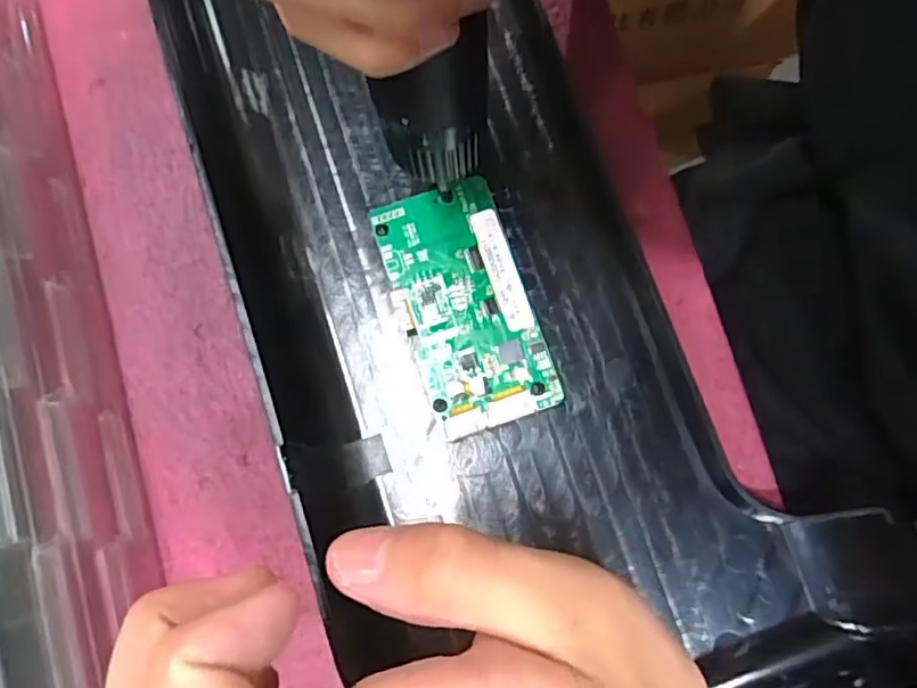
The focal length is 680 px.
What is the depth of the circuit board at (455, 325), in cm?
25.8
